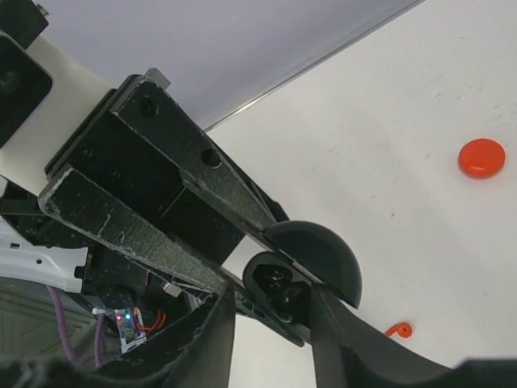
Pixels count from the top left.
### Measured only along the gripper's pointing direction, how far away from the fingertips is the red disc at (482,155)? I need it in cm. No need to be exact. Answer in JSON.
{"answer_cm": 28}

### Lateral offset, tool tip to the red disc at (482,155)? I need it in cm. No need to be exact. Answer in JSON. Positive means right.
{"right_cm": 24}

